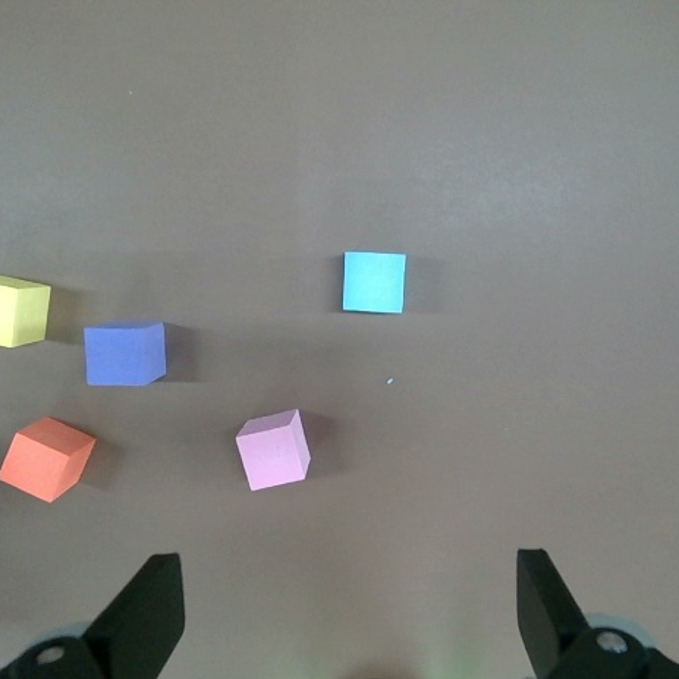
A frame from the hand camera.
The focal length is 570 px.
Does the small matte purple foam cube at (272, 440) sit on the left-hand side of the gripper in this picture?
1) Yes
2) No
1

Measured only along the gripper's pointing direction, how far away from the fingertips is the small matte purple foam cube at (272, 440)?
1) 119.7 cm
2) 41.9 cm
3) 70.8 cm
2

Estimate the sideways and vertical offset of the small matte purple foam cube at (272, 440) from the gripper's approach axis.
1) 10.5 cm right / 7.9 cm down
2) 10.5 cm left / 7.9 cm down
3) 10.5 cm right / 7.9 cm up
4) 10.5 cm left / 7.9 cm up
2

